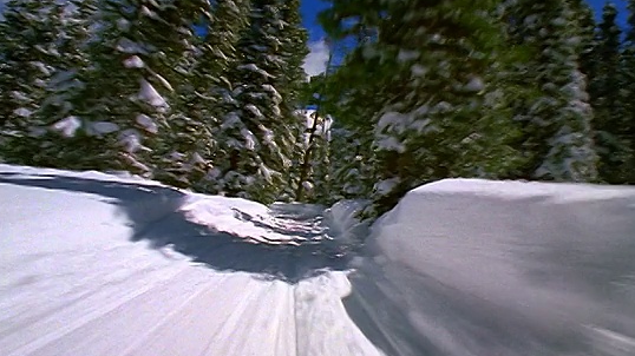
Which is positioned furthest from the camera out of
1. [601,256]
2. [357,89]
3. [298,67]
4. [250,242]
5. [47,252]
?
[298,67]

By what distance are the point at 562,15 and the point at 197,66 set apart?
16614 mm

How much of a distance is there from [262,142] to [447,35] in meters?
12.0

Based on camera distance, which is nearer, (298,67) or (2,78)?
(2,78)

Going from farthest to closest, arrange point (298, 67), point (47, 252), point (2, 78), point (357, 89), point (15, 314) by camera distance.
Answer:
point (298, 67), point (2, 78), point (357, 89), point (47, 252), point (15, 314)

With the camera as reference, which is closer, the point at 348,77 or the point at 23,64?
the point at 348,77

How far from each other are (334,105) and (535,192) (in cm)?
575

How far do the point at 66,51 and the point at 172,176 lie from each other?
1026 cm

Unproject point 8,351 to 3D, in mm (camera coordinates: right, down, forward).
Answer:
(-1609, 908, 1957)

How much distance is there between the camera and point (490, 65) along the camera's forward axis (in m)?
7.18

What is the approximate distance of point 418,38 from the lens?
23.7 ft

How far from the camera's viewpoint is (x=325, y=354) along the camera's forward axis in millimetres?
2359

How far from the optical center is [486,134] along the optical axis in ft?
23.4

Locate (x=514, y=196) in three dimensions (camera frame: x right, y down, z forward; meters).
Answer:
(1.44, 0.13, 2.72)

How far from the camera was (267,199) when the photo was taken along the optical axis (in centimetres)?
1891

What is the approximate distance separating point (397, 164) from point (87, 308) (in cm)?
576

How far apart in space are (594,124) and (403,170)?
15.4 meters

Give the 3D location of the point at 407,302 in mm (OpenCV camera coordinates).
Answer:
(769, 1060, 3163)

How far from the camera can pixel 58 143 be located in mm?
12632

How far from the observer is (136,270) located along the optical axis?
3.60m

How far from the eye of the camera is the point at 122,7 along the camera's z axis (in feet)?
42.4

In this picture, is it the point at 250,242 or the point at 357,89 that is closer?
the point at 250,242

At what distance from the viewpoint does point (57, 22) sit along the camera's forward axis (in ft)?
64.3
